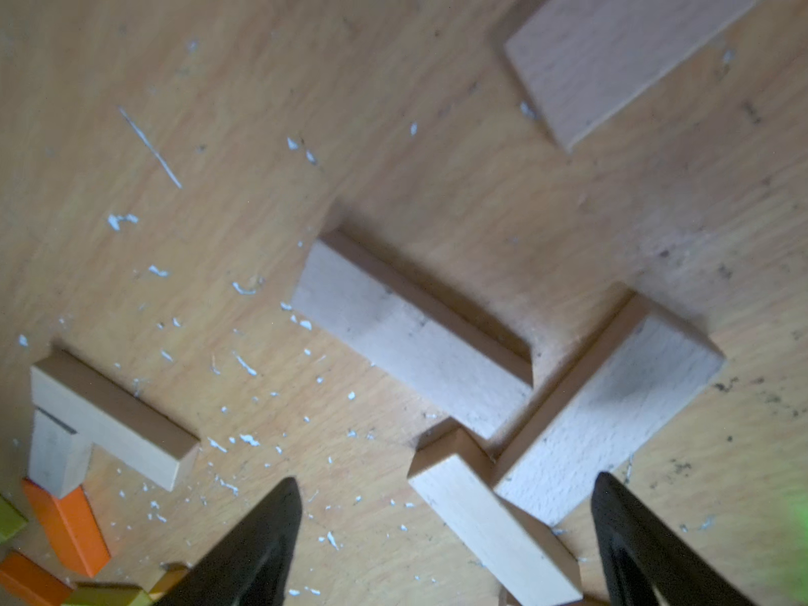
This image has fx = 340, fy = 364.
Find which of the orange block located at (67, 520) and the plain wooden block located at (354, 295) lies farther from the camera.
The orange block.
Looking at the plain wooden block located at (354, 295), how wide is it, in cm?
3.0 cm.
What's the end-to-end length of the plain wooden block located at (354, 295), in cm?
8.9 cm.
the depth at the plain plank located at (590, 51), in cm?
8.1 cm.
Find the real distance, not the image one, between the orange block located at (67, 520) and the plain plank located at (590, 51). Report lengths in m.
0.385 m.
